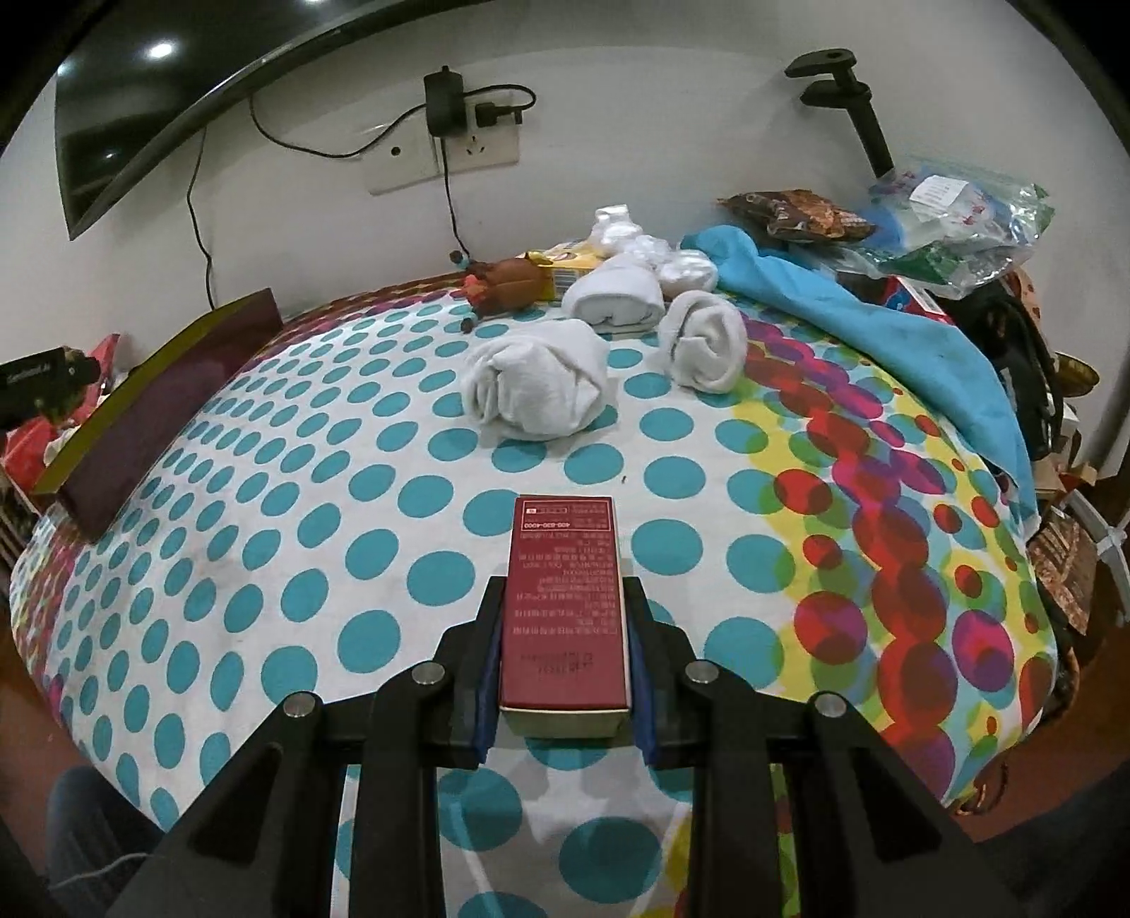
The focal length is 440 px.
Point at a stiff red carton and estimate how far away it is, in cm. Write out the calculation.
Location: (563, 601)
Edge pixels: (502, 616), (626, 616)
Span in pixels = 626 - 502 = 124 px
Real span ~ 2.8 cm
Depth = focal length * real span / span in pixels = 440 * 2.8 / 124 = 9.9 cm
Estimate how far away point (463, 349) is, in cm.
27.7
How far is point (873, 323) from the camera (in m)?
0.203
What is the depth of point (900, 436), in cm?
17.0
